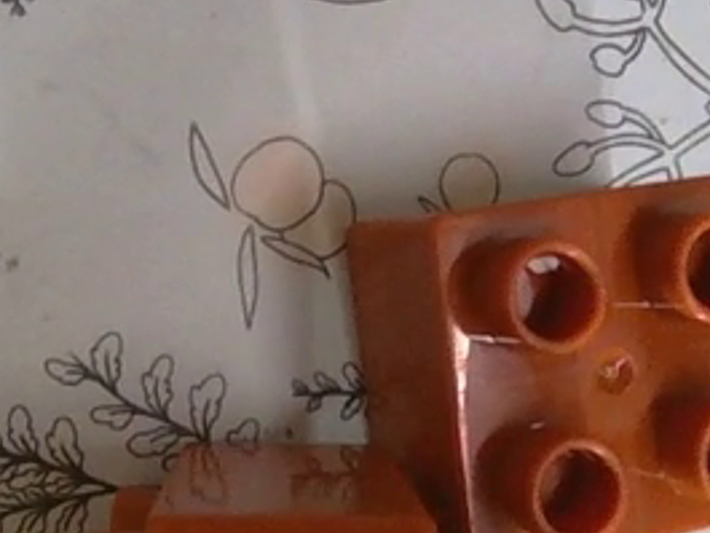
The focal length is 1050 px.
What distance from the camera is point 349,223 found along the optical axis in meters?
0.105

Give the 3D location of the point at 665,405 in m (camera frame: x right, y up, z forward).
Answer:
(0.027, -0.012, 0.095)

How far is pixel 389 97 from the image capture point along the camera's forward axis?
0.348 ft

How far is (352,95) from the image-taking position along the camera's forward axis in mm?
105

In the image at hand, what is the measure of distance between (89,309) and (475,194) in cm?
4.1

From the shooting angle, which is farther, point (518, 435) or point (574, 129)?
point (574, 129)

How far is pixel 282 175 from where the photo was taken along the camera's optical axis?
0.102 m

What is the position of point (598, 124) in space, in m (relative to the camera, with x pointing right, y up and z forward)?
(0.026, 0.015, 0.115)

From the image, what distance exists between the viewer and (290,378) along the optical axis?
102mm

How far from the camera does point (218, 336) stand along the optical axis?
9.9 cm

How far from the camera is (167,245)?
0.098 metres

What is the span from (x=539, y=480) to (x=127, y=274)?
0.041m

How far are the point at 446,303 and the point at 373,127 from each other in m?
0.025

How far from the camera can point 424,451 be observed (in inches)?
3.70

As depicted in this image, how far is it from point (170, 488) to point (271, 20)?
4.7 centimetres

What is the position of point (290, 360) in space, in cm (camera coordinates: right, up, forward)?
(-0.6, -0.9, 10.2)

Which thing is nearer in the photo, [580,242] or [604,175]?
[580,242]

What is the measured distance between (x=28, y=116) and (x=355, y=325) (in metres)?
0.037

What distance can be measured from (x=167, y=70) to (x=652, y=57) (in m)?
0.054

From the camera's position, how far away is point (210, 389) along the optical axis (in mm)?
99

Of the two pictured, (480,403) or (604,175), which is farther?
(604,175)
